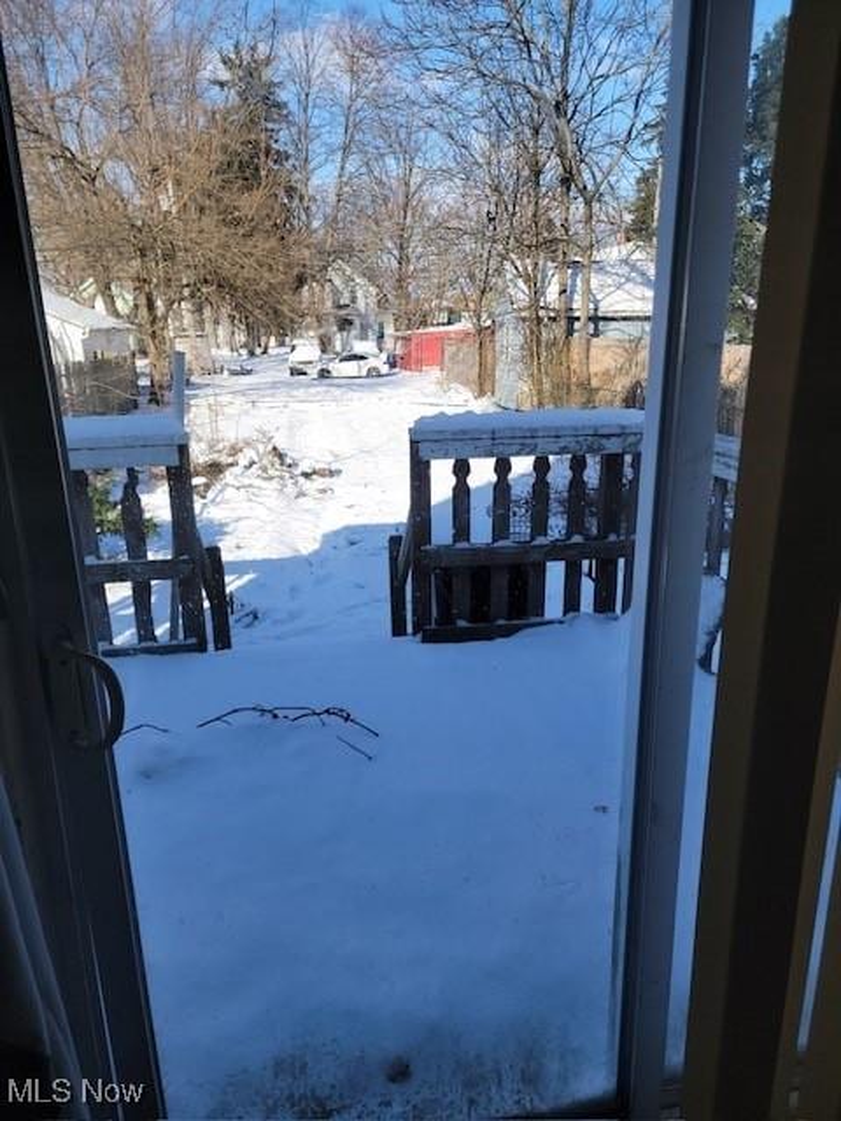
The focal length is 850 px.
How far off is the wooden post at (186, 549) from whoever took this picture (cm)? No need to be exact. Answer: 328 centimeters
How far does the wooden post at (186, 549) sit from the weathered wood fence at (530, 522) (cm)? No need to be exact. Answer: 134 centimeters
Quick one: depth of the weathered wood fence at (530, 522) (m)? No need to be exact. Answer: 3.38 meters
